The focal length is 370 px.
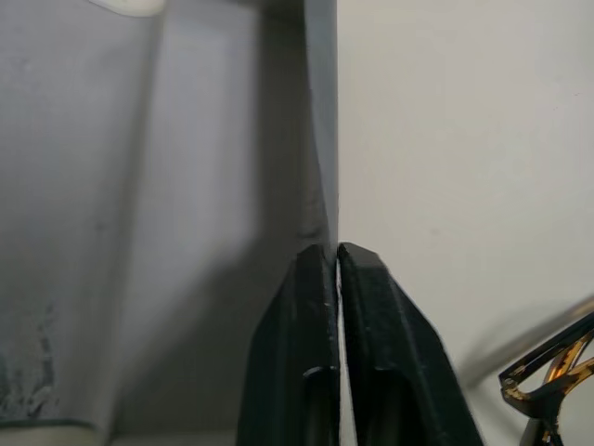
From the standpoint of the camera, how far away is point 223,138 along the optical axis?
0.12 m

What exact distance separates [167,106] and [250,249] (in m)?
0.06

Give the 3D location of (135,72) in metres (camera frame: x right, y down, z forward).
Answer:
(-0.056, -0.053, 0.126)

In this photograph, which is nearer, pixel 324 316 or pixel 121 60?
pixel 324 316

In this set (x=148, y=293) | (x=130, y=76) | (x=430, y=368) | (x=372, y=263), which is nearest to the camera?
(x=430, y=368)

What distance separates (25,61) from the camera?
4.52 inches

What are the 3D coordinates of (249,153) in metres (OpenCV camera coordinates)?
(-0.016, -0.023, 0.121)

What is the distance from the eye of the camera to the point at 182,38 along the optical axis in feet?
0.43

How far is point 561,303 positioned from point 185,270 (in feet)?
0.42

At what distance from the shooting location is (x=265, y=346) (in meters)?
0.06

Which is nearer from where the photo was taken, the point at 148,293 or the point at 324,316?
the point at 324,316

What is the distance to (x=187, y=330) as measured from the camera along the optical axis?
3.89 inches

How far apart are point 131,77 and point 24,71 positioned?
0.03 m

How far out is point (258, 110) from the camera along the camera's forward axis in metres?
0.13

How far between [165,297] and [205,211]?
28mm

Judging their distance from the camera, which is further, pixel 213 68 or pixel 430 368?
pixel 213 68

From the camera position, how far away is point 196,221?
0.11m

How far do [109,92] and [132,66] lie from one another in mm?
13

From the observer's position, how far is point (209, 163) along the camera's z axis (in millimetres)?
119

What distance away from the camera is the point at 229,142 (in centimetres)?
12.2

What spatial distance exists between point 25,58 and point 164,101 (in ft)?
0.14

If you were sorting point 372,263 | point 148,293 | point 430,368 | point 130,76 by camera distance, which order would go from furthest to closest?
point 130,76, point 148,293, point 372,263, point 430,368

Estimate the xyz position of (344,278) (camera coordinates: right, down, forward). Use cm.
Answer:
(1.0, 1.2, 8.1)
